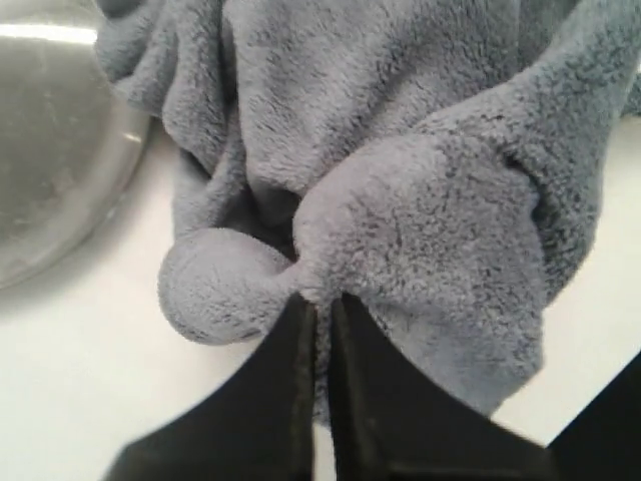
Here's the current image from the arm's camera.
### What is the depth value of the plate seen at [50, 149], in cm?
25.2 centimeters

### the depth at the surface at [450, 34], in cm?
15.7 centimeters

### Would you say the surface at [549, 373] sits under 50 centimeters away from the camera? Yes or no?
yes

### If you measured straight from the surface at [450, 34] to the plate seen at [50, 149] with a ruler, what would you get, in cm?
20.2 centimeters

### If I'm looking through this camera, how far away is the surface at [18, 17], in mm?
241 millimeters

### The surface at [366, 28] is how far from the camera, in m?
0.158 meters

